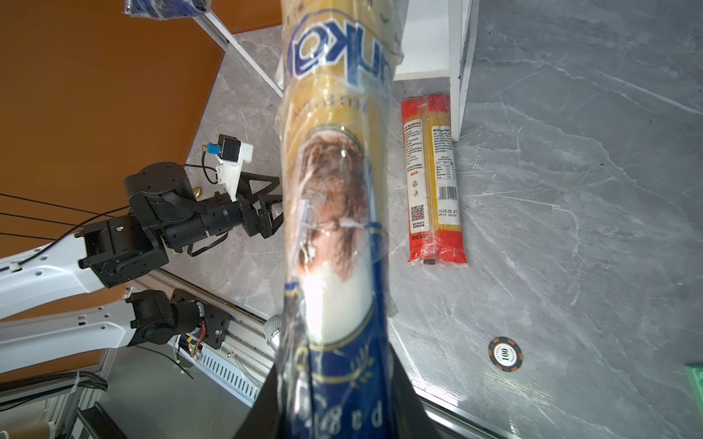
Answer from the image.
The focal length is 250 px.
Depth reading at the surface at column 77, row 327?
Roughly 0.377 m.
How long would a straight line from the surface at column 77, row 327 to the surface at column 569, row 258 be?
Roughly 0.729 m.
Is the camera more than 0.65 m away from the surface at column 135, row 312?
Nope.
What's the depth of the surface at column 569, row 258 in this frame?
Roughly 0.338 m.
